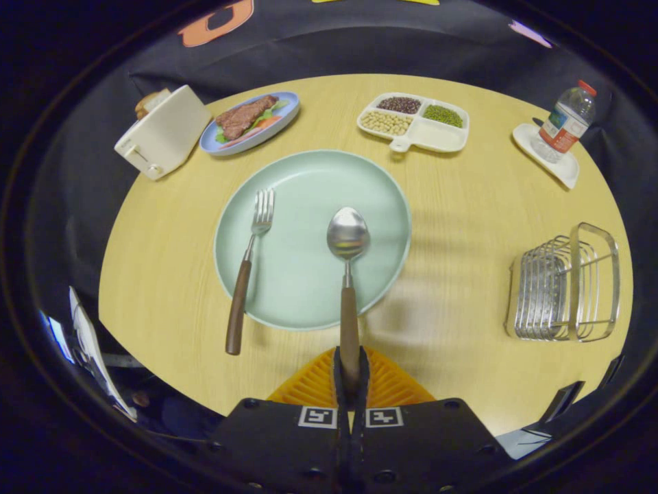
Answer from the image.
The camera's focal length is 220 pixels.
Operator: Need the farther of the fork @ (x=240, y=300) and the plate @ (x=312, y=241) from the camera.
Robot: the plate
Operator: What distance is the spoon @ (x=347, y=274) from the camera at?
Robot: approx. 186 millimeters
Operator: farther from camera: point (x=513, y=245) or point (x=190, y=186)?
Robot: point (x=190, y=186)
